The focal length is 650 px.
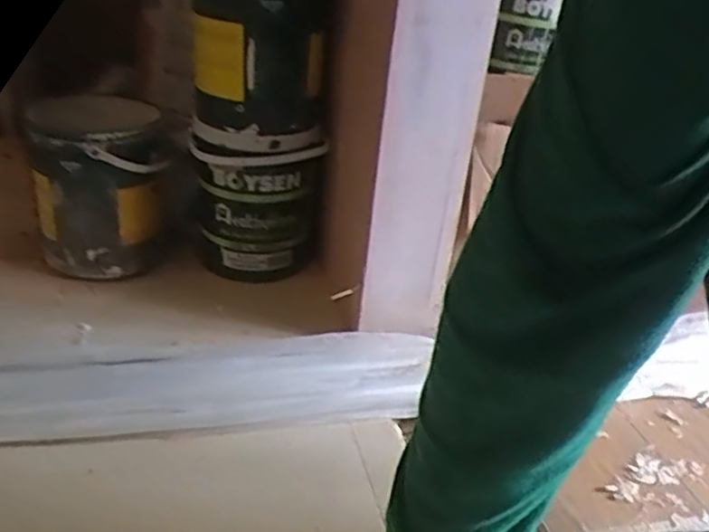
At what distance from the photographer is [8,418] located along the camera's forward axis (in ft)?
1.938

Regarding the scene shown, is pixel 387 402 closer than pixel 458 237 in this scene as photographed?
Yes

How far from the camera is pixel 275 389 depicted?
0.673 metres

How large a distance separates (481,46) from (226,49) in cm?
30.2

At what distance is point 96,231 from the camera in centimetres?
82.9

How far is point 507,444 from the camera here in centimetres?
31.0

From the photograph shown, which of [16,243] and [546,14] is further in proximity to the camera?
[546,14]

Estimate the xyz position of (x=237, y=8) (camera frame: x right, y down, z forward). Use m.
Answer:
(-0.130, -0.285, 0.723)

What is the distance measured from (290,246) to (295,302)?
86mm

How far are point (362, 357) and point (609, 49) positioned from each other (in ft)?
1.725

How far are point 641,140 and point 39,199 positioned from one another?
0.803 metres

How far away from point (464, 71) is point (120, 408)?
477 millimetres

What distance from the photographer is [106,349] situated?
688 millimetres

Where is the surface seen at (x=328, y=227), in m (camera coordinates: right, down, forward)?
(-0.037, -0.055, 0.939)

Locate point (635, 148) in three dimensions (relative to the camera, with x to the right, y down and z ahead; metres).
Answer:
(0.103, -0.043, 0.238)

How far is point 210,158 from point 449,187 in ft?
1.025

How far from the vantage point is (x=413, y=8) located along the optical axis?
60.2 centimetres

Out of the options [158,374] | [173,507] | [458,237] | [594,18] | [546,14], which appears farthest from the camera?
[546,14]

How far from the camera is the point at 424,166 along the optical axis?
70.2 centimetres

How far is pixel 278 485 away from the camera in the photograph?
2.008 feet

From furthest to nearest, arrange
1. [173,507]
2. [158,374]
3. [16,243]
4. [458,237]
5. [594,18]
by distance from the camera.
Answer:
1. [16,243]
2. [458,237]
3. [158,374]
4. [173,507]
5. [594,18]

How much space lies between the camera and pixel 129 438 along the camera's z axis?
2.049 feet

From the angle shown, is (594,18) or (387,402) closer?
(594,18)
